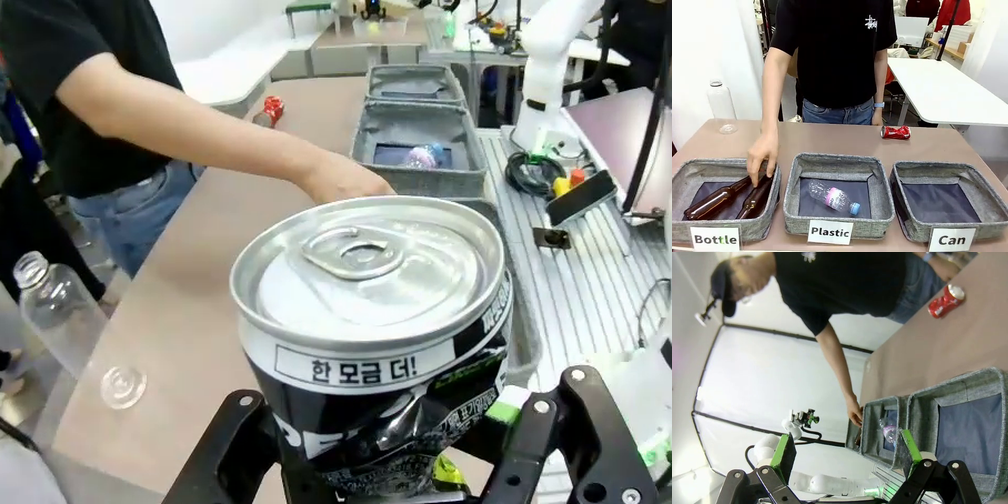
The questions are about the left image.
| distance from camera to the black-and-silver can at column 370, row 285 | 9 cm |
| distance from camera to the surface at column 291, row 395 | 8 cm |
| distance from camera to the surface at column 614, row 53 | 170 cm |
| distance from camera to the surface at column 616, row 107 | 100 cm |
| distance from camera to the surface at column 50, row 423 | 132 cm |
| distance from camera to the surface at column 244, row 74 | 137 cm |
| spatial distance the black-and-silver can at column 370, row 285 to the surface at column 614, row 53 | 254 cm |
